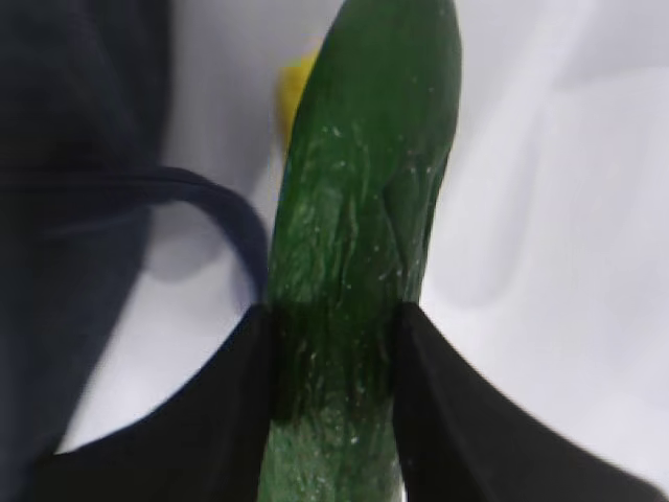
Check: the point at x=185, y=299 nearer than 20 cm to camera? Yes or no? no
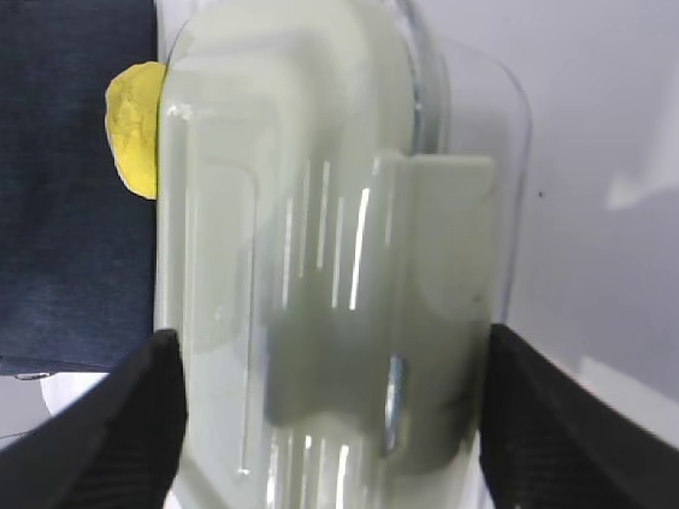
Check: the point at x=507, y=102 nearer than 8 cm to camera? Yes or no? no
